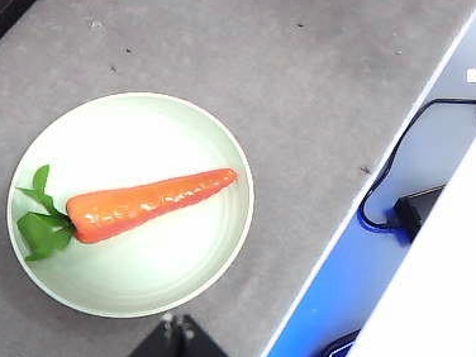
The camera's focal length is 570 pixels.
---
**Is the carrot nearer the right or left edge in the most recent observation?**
Left.

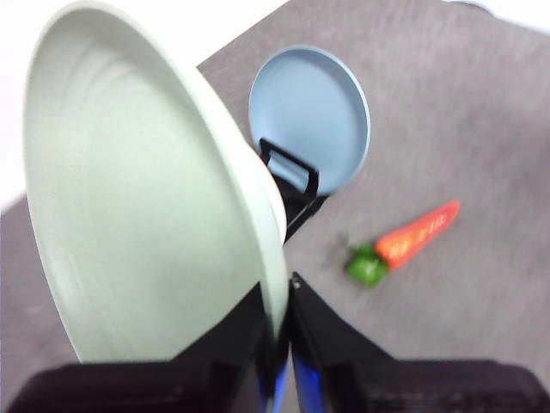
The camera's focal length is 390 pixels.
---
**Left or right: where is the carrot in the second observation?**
Right.

